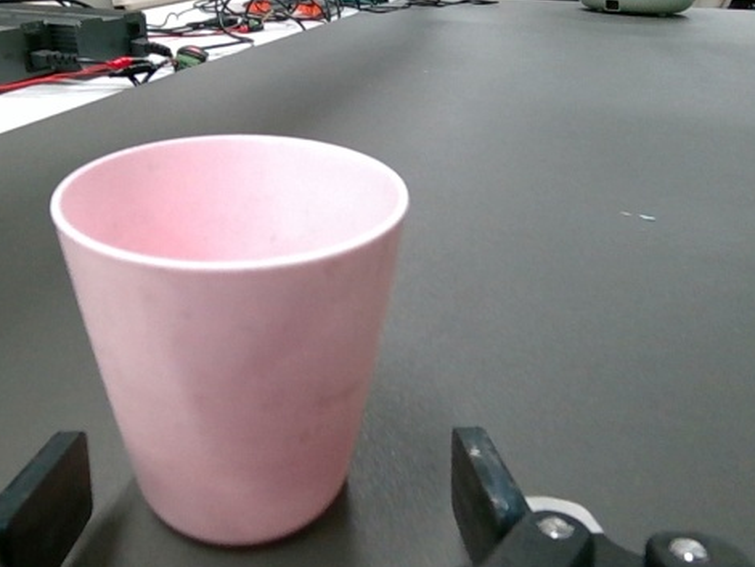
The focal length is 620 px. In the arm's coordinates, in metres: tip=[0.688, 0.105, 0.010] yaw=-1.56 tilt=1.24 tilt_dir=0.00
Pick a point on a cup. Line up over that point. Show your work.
Cup: pixel (233, 328)
Where the gripper would land: (275, 491)
Error right in the image: about -0.004 m
Error up in the image: about -0.029 m, ignoring height (the point only appears above the landing spot because of the viewpoint)
Image right, in the arm's axes = (cos(yaw), sin(yaw)) = (cos(-1.56), sin(-1.56)) = (0.011, -1.000)
Image up, in the arm's axes = (-sin(yaw), cos(yaw)) = (1.000, 0.011)
Move = error right * image right + error up * image up = -0.004 * (0.011, -1.000) + (-0.029) * (1.000, 0.011) = (-0.029, 0.004) m
Goal = tip + move = (0.688, 0.105) + (-0.029, 0.004) = (0.659, 0.109) m
Distance to move = sqrt((-0.029)^2 + 0.004^2) = 0.029 m
Lined up before moving (within 0.02 m)? 0.029 >= 0.02, so no
